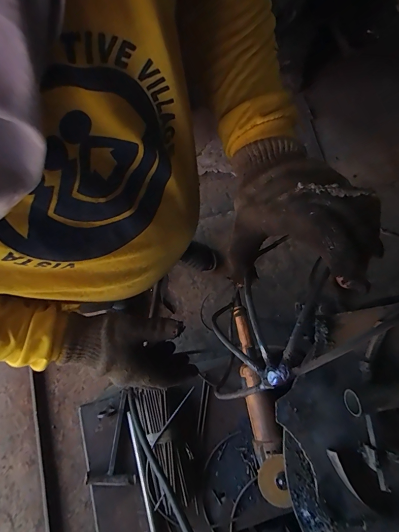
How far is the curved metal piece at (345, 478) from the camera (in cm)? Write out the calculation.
Edges: (328, 449), (362, 504)
True span ~ 8.0 cm
Span in the image = sqrt((362 - 328)**2 + (504 - 449)**2) = 65 px
Focal length ~ 320 px
Distance from the camera = focal length * true span / span in the image = 320 * 8.0 / 65 = 39.4 cm
